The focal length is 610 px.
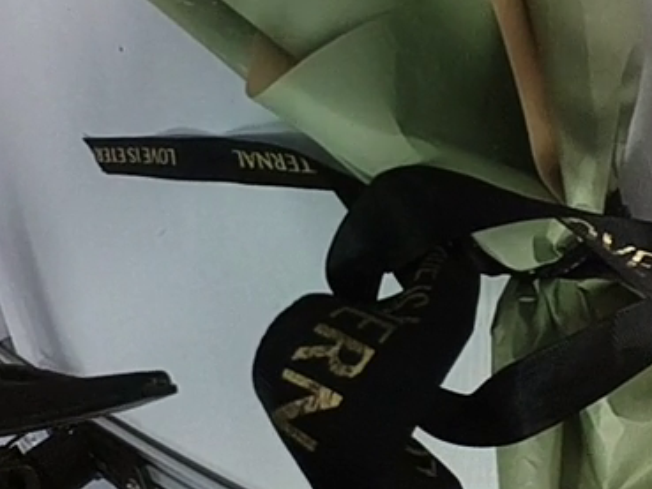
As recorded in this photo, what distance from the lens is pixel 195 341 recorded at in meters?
0.41

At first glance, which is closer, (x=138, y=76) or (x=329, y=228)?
(x=329, y=228)

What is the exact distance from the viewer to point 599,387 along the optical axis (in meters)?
0.17

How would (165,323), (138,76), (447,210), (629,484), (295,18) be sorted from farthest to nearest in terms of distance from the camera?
(165,323)
(138,76)
(629,484)
(295,18)
(447,210)

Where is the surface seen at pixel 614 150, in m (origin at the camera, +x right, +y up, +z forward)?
(0.082, 0.026, 0.159)

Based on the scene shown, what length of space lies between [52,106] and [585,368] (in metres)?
0.40

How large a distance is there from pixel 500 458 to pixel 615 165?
0.358 ft

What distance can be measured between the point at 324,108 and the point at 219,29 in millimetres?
68

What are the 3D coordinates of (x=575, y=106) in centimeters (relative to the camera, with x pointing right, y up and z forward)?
(6.6, 3.6, 14.9)

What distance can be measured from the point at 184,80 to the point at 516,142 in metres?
0.21

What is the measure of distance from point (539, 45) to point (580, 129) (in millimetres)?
26

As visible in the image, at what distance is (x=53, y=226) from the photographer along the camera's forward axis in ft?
1.57

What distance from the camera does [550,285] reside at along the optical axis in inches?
7.40

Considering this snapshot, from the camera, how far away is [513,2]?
5.93 inches

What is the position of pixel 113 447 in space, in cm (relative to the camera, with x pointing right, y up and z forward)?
(-20.2, -19.3, 53.5)

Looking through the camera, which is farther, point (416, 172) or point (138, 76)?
point (138, 76)

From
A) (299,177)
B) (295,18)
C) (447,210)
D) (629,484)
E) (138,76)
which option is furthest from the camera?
(138,76)

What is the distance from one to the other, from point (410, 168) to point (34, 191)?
41.7cm

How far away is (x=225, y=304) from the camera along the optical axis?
37.0 cm

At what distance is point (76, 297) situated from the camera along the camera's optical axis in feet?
1.63

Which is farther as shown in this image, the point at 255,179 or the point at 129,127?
the point at 129,127

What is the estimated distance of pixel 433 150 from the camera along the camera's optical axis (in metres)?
0.16

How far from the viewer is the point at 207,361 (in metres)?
0.41
